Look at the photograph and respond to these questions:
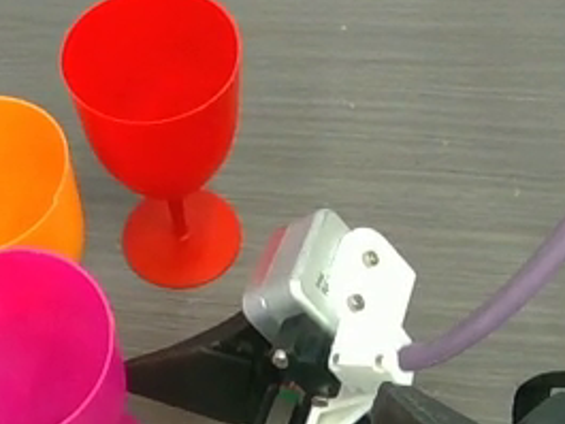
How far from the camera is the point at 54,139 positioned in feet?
1.215

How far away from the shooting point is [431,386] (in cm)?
47.4

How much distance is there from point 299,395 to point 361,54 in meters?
0.366

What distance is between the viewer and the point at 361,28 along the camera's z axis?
627mm

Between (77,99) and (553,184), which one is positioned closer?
(77,99)

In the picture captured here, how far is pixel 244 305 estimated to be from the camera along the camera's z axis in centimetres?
26.3

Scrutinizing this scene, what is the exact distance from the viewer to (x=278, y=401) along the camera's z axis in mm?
292

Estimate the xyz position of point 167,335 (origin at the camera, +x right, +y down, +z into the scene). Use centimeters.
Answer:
(-6.8, 7.3, 48.7)

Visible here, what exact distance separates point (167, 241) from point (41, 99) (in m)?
0.158

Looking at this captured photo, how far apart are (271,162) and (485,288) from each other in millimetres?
155

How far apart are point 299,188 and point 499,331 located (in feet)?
0.490

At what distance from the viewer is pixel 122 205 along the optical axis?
0.539 metres

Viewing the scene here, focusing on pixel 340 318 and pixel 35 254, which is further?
pixel 35 254

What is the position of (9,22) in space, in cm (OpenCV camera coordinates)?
(-20.8, -14.6, 63.2)

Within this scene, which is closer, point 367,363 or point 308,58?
point 367,363

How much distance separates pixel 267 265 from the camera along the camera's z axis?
0.890ft

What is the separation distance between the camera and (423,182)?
0.552 m

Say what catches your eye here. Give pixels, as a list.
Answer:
- red wine glass (150, 73)
